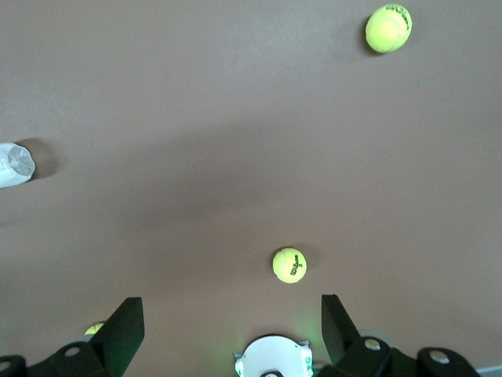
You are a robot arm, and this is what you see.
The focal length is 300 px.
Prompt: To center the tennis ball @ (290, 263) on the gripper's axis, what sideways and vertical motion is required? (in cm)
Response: 8.8 centimetres right / 13.3 centimetres down.

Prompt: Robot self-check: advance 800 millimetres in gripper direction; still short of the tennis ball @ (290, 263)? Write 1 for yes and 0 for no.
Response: 0

